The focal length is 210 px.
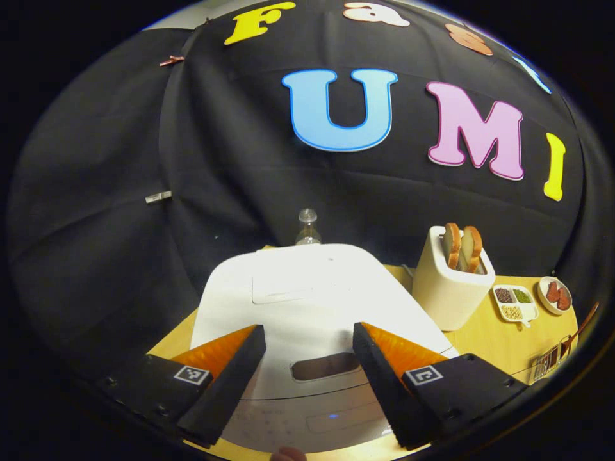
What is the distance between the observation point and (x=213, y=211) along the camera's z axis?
0.68m

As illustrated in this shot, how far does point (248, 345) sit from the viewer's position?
113 millimetres

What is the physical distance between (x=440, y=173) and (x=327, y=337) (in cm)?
51.9

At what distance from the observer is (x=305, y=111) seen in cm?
47.3

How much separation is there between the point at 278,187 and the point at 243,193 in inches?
5.06

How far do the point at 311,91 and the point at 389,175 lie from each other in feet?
1.12

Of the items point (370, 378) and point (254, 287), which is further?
point (254, 287)

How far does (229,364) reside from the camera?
84mm

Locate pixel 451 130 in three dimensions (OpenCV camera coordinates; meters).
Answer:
(0.386, -0.309, 0.384)

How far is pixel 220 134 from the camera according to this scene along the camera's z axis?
0.55 meters

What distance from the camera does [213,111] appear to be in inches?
20.43

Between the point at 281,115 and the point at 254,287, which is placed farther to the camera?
the point at 281,115

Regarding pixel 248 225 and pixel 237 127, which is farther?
pixel 248 225

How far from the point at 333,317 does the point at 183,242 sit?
755 millimetres

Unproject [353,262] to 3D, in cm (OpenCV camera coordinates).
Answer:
(6.4, 5.0, 27.5)

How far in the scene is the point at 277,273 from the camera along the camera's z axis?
25.9 centimetres

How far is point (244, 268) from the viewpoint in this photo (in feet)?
0.88
